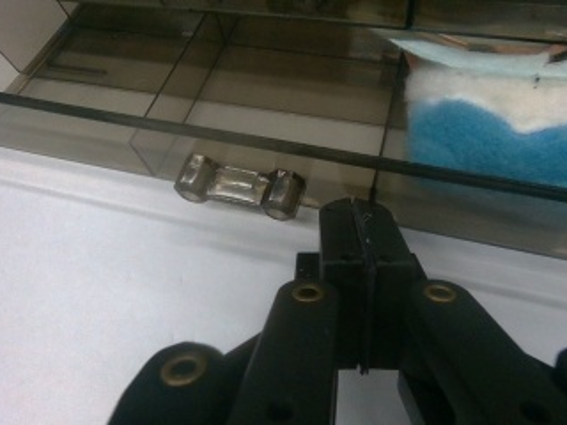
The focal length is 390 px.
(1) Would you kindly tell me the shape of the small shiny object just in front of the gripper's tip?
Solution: It is shaped like a dumbbell, with a chunky block at each end and a narrower middle.
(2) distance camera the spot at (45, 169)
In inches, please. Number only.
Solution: 5.7
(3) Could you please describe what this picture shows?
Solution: A black gripper reaches towards a small shiny object beside a see-through, smoky-tinted container with compartments, one of which holds something fluffy in blue and white, all on a white surface.
